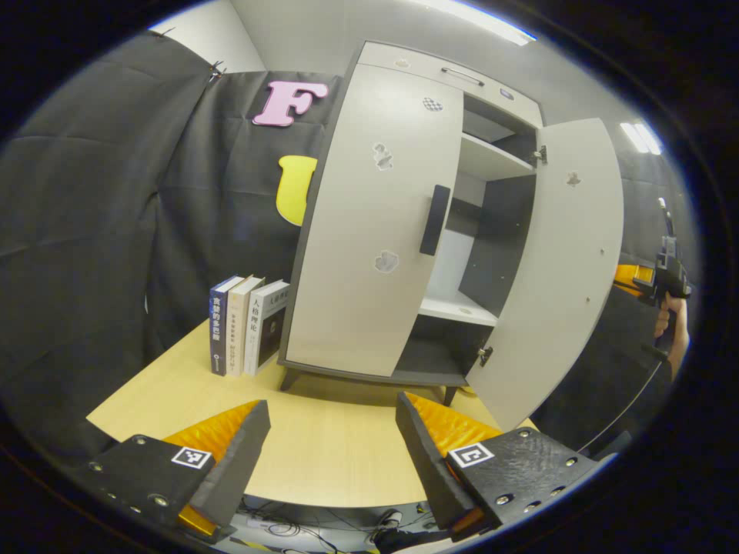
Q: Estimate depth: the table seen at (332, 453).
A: It's about 37 centimeters away.
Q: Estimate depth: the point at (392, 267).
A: It's about 43 centimeters away.
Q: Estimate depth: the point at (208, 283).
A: It's about 84 centimeters away.
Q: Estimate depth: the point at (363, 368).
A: It's about 49 centimeters away.
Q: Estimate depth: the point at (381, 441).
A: It's about 44 centimeters away.
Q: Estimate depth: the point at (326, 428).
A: It's about 44 centimeters away.
